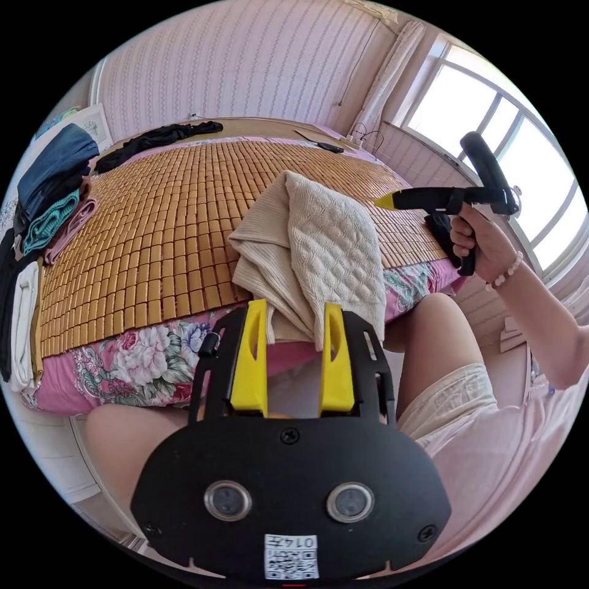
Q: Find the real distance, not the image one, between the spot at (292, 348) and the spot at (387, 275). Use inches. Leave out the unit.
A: 11.7
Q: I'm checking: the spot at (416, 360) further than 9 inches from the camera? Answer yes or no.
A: Yes
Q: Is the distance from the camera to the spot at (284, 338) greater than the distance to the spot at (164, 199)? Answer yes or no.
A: No
